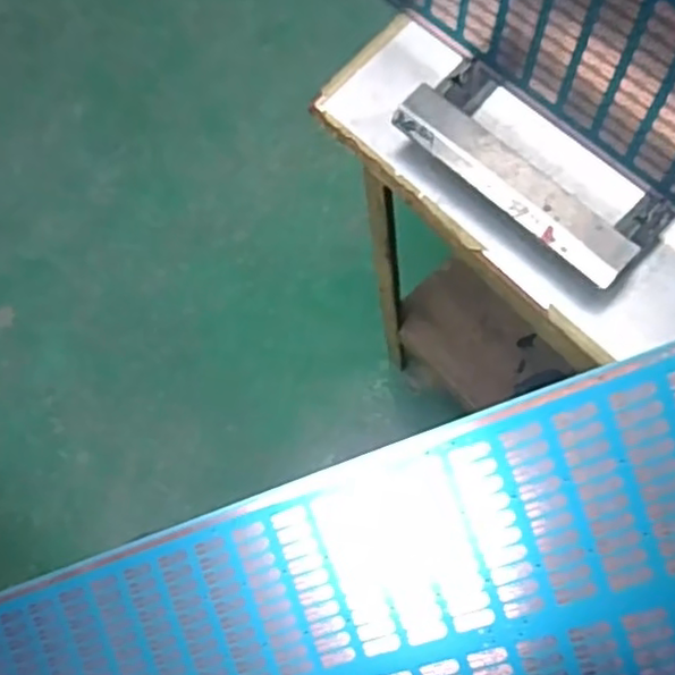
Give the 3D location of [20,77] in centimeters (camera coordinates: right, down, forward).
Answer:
(-50.3, -37.9, 129.2)

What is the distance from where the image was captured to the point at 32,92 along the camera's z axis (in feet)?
4.221

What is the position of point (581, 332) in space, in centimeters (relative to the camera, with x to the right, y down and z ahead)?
(17.3, 0.6, 53.5)

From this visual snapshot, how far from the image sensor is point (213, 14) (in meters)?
1.286

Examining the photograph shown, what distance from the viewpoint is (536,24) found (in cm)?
53.4

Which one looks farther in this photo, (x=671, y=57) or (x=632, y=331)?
(x=632, y=331)

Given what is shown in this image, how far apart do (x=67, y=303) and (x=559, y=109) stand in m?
0.825

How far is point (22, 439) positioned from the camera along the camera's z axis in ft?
3.476

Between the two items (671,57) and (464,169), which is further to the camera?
(464,169)

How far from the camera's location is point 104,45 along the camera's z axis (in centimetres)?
128.2

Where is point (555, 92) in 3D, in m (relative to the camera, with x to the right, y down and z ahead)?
(0.148, -0.153, 0.557)

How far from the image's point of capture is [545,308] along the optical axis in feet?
1.791

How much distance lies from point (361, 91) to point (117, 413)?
641 mm

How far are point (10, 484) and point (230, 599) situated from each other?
716 mm

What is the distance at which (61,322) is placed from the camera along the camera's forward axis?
3.739ft

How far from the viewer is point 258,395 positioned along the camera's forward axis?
1.074 metres

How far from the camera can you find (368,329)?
108.9cm

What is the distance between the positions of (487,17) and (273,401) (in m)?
0.622

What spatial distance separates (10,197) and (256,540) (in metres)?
0.968

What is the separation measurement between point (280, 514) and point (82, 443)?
68.9 cm
